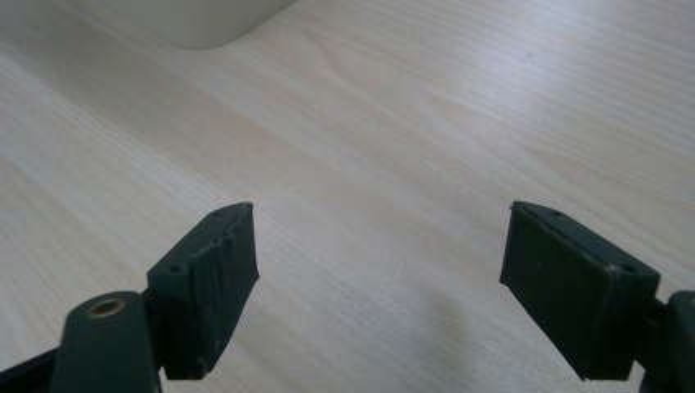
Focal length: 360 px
The surface at [395, 272] lies at roughly 135 mm from the camera.
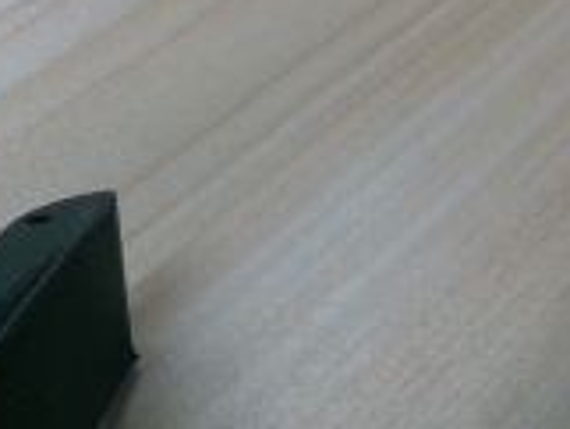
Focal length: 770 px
The surface at [539, 179] lies at roughly 142 mm from the camera.
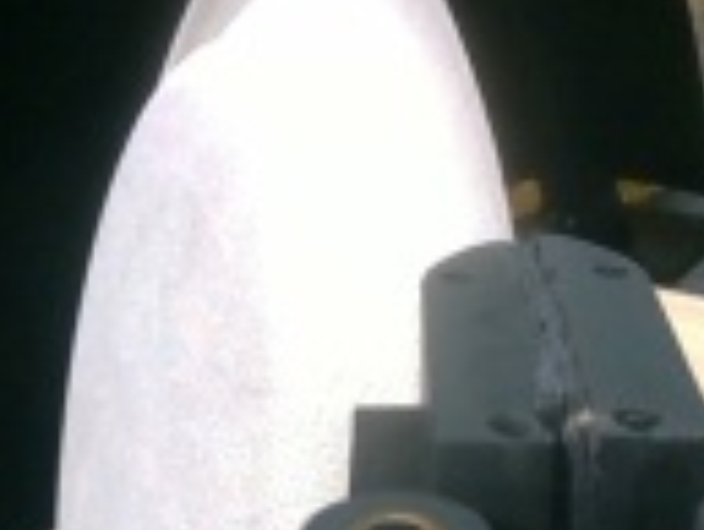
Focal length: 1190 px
The surface at [695, 210] lies at roughly 1793 mm from the camera.
